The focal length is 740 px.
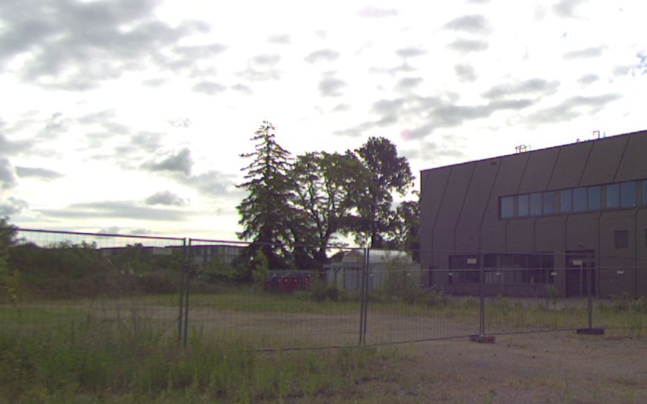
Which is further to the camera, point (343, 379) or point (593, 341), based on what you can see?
point (593, 341)

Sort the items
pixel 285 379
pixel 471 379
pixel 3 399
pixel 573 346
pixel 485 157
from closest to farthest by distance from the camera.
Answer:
pixel 3 399 → pixel 285 379 → pixel 471 379 → pixel 573 346 → pixel 485 157

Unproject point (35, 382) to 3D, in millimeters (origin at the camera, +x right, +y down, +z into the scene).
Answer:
(-2890, 1786, 7892)

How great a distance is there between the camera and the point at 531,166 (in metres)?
50.1

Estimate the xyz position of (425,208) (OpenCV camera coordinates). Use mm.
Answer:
(8334, 454, 59249)

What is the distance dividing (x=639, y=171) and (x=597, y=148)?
11.9 ft

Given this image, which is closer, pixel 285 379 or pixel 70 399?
pixel 70 399

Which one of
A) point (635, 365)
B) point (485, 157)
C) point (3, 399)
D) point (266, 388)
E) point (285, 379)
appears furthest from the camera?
point (485, 157)

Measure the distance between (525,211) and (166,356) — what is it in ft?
144

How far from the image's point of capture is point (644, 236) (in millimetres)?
42048

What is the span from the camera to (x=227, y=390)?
27.7ft

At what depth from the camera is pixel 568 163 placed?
47200mm

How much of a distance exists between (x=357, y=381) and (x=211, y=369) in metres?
1.99

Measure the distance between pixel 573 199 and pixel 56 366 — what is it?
42604 mm

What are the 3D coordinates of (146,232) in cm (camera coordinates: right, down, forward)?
(-274, 49, 1217)

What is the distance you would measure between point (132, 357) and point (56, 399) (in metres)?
2.64

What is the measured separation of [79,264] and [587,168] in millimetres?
43226

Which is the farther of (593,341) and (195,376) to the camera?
(593,341)

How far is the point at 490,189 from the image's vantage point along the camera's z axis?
5324cm

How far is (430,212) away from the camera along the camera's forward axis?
58.8 meters

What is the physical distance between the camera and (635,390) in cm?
805

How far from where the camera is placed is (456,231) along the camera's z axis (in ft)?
184

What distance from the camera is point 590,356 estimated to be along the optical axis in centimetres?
1255
